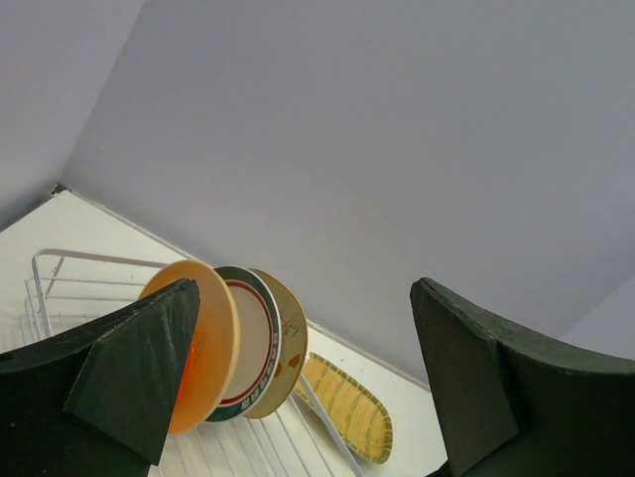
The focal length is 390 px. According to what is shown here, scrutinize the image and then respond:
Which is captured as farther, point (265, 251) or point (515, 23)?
point (265, 251)

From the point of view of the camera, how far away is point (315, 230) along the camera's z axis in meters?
0.825

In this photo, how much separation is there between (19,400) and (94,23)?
0.602 m

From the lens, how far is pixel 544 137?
75.5 cm

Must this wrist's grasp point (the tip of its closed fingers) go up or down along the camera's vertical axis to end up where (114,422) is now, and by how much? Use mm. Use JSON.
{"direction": "down", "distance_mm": 25}

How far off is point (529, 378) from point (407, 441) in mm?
836

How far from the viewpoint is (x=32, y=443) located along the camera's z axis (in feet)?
0.215

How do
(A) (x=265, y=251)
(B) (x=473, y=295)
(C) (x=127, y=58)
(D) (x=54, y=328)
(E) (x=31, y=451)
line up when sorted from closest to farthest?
(E) (x=31, y=451)
(D) (x=54, y=328)
(C) (x=127, y=58)
(A) (x=265, y=251)
(B) (x=473, y=295)

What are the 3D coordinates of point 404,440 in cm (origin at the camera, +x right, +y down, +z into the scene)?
(17.3, 40.4, 79.4)

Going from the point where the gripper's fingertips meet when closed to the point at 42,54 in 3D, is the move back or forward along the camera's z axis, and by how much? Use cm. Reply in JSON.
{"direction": "forward", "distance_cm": 28.7}

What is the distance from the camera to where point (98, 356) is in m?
0.082

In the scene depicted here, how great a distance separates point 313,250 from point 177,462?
0.488 metres

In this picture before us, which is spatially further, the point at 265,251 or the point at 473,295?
the point at 473,295

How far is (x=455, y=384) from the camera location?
4.24 inches

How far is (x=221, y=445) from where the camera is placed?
51.5 cm

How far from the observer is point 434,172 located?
0.778m

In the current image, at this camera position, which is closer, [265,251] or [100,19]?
[100,19]

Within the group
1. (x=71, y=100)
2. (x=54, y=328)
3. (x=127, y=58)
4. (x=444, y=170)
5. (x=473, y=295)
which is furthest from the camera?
(x=473, y=295)

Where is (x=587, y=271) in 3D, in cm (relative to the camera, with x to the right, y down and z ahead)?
(65.1, 6.7, 93.5)

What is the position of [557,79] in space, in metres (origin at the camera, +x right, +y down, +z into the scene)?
(0.431, -0.300, 0.699)

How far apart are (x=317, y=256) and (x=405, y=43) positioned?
448mm

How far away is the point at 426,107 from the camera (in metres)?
0.712

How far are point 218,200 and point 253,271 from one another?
284 millimetres

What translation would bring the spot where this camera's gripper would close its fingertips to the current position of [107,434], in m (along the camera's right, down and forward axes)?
(-0.042, 0.026, -0.063)

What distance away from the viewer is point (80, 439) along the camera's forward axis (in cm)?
7.7

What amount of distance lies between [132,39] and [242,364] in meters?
0.547

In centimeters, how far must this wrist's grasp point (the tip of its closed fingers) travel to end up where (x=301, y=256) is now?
70.7
